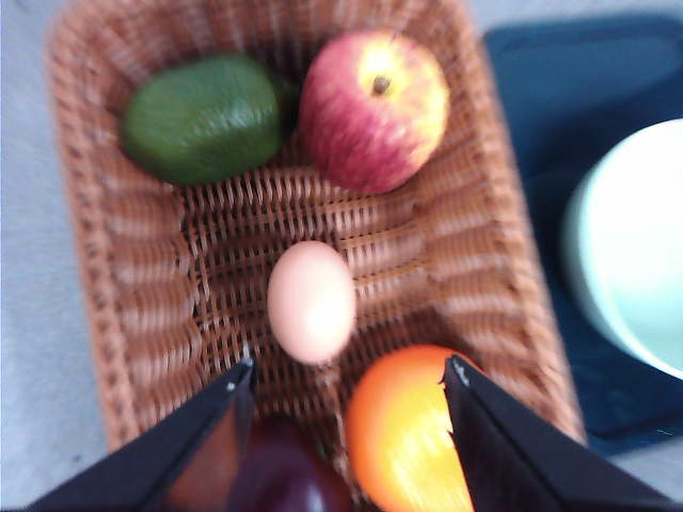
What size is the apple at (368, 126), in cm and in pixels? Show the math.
Real span: about 7.5 cm
Opposite edges: (353, 189), (393, 32)
Apparent span = sqrt((393 - 353)^2 + (189 - 32)^2) = 162 px
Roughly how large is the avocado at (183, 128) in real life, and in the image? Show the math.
Real span: about 8.5 cm
Opposite edges: (122, 147), (295, 94)
Apparent span = sqrt((295 - 122)^2 + (147 - 94)^2) = 181 px
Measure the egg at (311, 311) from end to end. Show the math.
Real span: about 5.9 cm
Opposite edges: (311, 241), (311, 364)
Apparent span = 364 - 241 = 123 px
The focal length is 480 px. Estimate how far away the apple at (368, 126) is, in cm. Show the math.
Distance = focal length * real span / apparent span = 480 * 7.5 / 162 = 22.2 cm
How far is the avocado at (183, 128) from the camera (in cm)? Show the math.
Distance = focal length * real span / apparent span = 480 * 8.5 / 181 = 22.5 cm
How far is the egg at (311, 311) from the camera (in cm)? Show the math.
Distance = focal length * real span / apparent span = 480 * 5.9 / 123 = 23.0 cm
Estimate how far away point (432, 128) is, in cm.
22.3
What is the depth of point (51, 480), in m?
0.247
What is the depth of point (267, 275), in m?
0.264
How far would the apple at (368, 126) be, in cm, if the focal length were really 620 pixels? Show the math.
Distance = focal length * real span / apparent span = 620 * 7.5 / 162 = 28.7 cm
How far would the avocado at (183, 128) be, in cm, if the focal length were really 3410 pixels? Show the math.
Distance = focal length * real span / apparent span = 3410 * 8.5 / 181 = 160.1 cm
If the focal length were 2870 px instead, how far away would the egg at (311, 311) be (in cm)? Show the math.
Distance = focal length * real span / apparent span = 2870 * 5.9 / 123 = 137.7 cm
